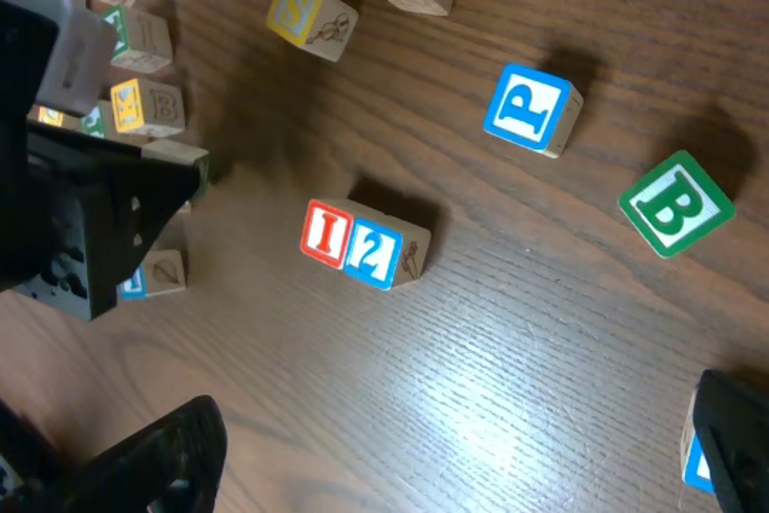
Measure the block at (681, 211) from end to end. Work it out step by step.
Real size ≈ 3.0 cm
Opposite edges: (649, 172), (702, 237)
Size in pixels = √((702 - 649)² + (237 - 172)²) = 84 px
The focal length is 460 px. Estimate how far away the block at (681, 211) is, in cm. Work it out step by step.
Depth = focal length × real size / size in pixels = 460 × 3.0 / 84 = 16.4 cm
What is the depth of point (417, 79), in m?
0.24
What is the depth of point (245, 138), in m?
0.30
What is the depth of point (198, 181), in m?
0.29
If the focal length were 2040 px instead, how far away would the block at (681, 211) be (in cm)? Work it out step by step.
Depth = focal length × real size / size in pixels = 2040 × 3.0 / 84 = 72.9 cm
